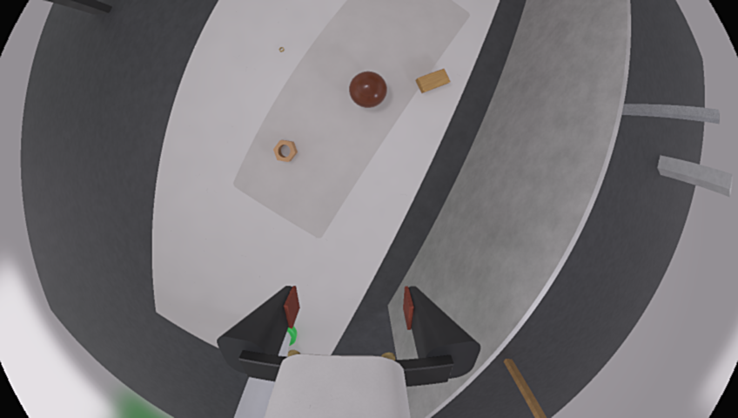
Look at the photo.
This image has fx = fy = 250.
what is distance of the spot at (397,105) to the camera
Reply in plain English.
Along the camera's viewing axis, the spot at (397,105) is 438 mm out.

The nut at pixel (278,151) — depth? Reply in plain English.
Relative to the camera, the nut at pixel (278,151) sits at a depth of 439 mm.

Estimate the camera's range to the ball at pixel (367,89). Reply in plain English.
The ball at pixel (367,89) sits 368 mm from the camera.

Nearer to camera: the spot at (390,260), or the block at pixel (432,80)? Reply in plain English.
Comparing the spot at (390,260) with the block at pixel (432,80), the nearer to the camera is the block at pixel (432,80).

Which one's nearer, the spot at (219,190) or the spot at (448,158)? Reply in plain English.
Between the spot at (219,190) and the spot at (448,158), the one that comes first in depth is the spot at (219,190).

